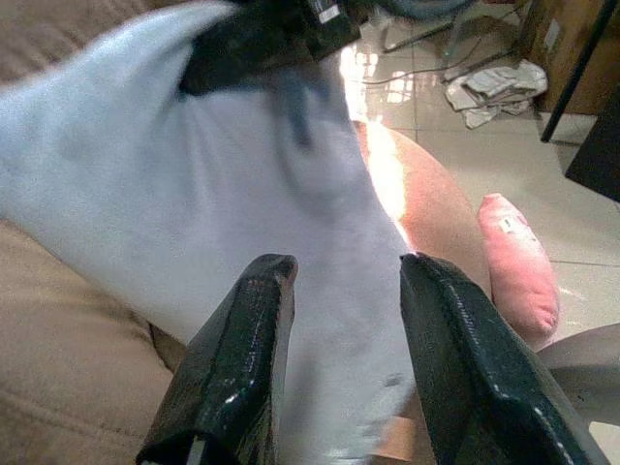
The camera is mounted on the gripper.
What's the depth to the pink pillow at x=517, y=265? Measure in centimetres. about 61.8 centimetres
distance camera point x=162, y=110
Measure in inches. about 7.4 inches
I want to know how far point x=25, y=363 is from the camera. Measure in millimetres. about 267 millimetres
